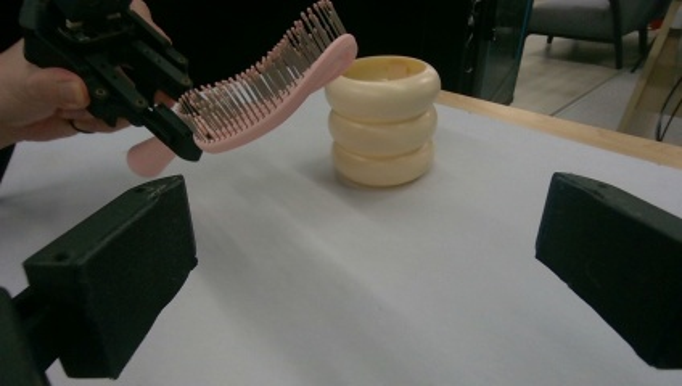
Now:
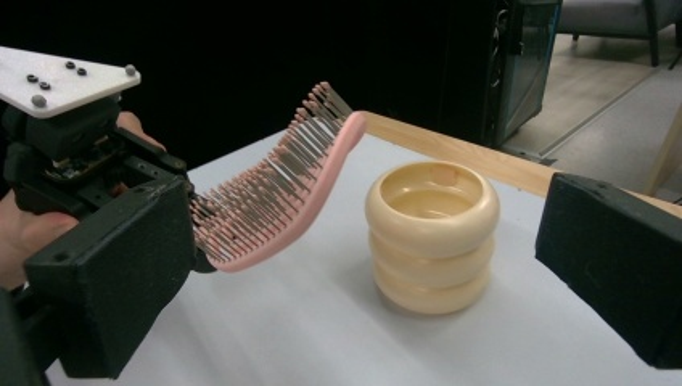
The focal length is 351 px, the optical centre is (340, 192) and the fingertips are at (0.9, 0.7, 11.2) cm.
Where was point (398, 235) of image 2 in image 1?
[354, 101]
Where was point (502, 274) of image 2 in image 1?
[445, 163]
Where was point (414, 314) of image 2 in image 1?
[366, 187]
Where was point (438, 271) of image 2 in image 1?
[387, 136]
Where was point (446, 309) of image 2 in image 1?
[394, 181]
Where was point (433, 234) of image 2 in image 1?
[383, 96]
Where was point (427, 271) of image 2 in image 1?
[377, 136]
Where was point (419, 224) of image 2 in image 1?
[371, 88]
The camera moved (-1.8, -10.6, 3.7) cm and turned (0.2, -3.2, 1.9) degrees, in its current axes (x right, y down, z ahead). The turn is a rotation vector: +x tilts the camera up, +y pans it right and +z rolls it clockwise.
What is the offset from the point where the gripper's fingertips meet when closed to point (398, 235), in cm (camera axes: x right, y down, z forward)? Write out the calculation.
In image 1: (354, 101)
Lens distortion: small
With the camera's turn undone = (354, 101) rotated by (-0.2, 3.2, -1.9) degrees = (371, 101)
Disparity in y = 101 − 235 = -134 px
Pixels from centre = 101 − 192 = -91 px
Depth = (focal length × move down − pixels from centre × move ahead) / disparity = (351 × (-10.6) − (-91) × 3.7) / (-134) = (-3720.6 − (-336.7)) / (-134) = -3383.9 / (-134) = 25.3 cm
Right of the camera = (x − centre x) × depth / focal length = (398 − 340) × 25.3 / 351 = 4.2 cm
Down from the camera = (y − centre y) × depth / focal length = (235 − 192) × 25.3 / 351 = 3.1 cm
From the fingertips = (right, down, depth) − fingertips = (4.2, 3.1, 25.3) − (0.9, 0.7, 11.2) = (3.3, 2.4, 14.1) cm
Between the fingers? no
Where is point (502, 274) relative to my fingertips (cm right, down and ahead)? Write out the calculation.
In image 1: (445, 163)
Lens distortion: small
With the camera's turn undone = (445, 163) rotated by (-0.2, 3.2, -1.9) degrees = (466, 160)
Disparity in y = 160 − 274 = -114 px
Pixels from centre = 160 − 192 = -32 px
Depth = (focal length × move down − pixels from centre × move ahead) / disparity = (351 × (-10.6) − (-32) × 3.7) / (-114) = (-3720.6 − (-118.4)) / (-114) = -3602.2 / (-114) = 31.6 cm
Right of the camera = (x − centre x) × depth / focal length = (502 − 340) × 31.6 / 351 = 14.6 cm
Down from the camera = (y − centre y) × depth / focal length = (274 − 192) × 31.6 / 351 = 7.4 cm
From the fingertips = (right, down, depth) − fingertips = (14.6, 7.4, 31.6) − (0.9, 0.7, 11.2) = (13.7, 6.7, 20.4) cm
Between the fingers? no
